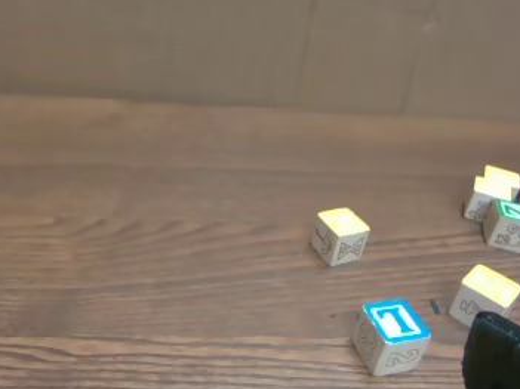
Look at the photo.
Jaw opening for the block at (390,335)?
0.044 metres
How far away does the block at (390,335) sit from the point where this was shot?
0.278 metres
